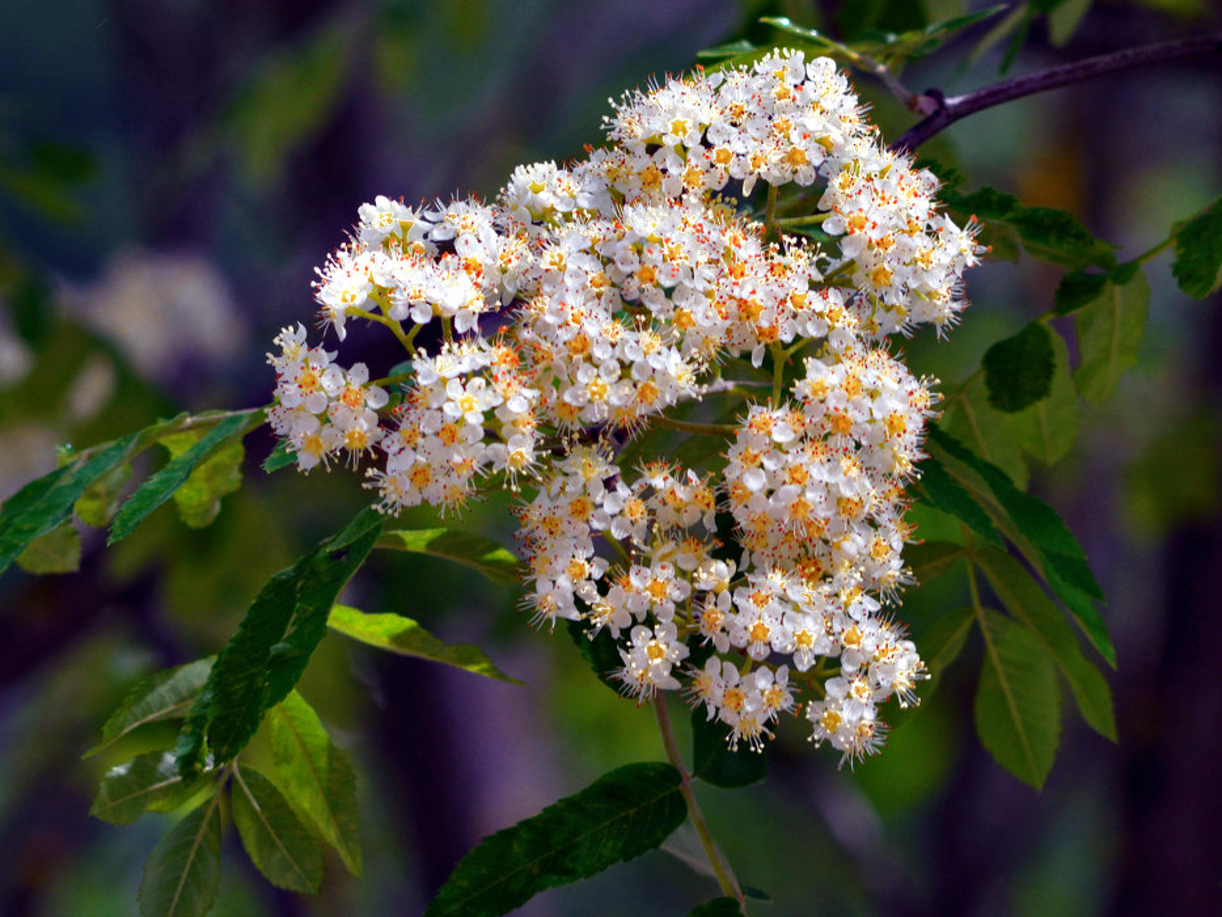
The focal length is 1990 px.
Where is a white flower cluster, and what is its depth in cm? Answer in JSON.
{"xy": [652, 341], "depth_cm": 28.3}
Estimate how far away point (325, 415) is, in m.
0.293
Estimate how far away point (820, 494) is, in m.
0.280
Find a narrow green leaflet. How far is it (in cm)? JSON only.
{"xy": [280, 634], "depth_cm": 27.6}
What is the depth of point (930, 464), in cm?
30.4
